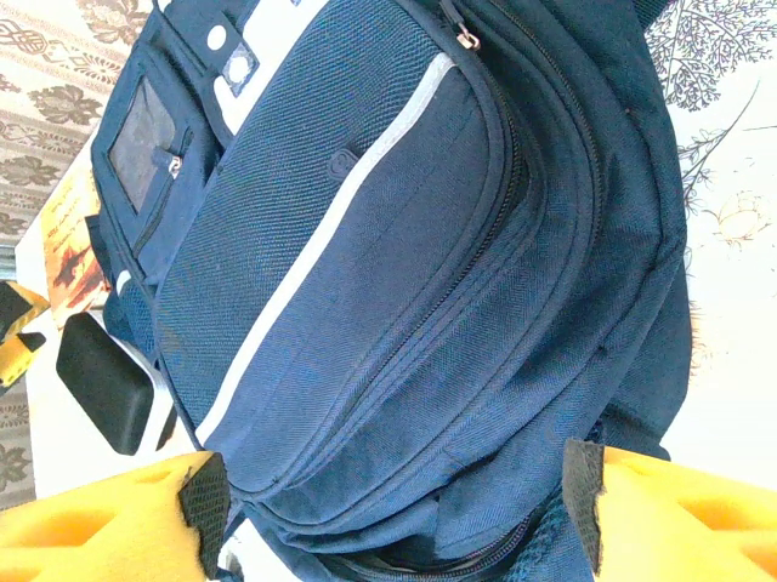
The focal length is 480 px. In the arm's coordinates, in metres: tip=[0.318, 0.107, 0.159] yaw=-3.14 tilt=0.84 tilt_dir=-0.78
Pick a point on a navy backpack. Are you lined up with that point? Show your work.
Navy backpack: at (401, 268)
Going straight down, the gripper lands at: (554, 414)
Offset right in the image ≈ -0.041 m
Offset up in the image ≈ 0.052 m
Image right, in the arm's axes = (cos(yaw), sin(yaw)) = (cos(-3.14), sin(-3.14)) = (-1.000, -0.002)
Image up, in the arm's axes = (-sin(yaw), cos(yaw)) = (0.002, -1.000)
Move = offset right · image right + offset up · image up = -0.041 · (-1.000, -0.002) + 0.052 · (0.002, -1.000) = (0.041, -0.052) m
Target = tip + move = (0.318, 0.107) + (0.041, -0.052) = (0.359, 0.055) m
Length of the move = √(0.041² + (-0.052)²) = 0.066 m
Lined up (within 0.02 m)? 0.066 ≥ 0.02, so no
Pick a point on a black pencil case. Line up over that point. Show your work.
Black pencil case: at (103, 382)
Going straight down, the gripper lands at: (554, 414)
Offset right in the image ≈ -0.384 m
Offset up in the image ≈ -0.003 m
Image right, in the arm's axes = (cos(yaw), sin(yaw)) = (cos(-3.14), sin(-3.14)) = (-1.000, -0.002)
Image up, in the arm's axes = (-sin(yaw), cos(yaw)) = (0.002, -1.000)
Move = offset right · image right + offset up · image up = -0.384 · (-1.000, -0.002) + (-0.003) · (0.002, -1.000) = (0.384, 0.004) m
Target = tip + move = (0.318, 0.107) + (0.384, 0.004) = (0.702, 0.111) m
Length of the move = √(0.384² + 0.004²) = 0.384 m
Lined up before moving (within 0.02 m)? 0.384 ≥ 0.02, so no
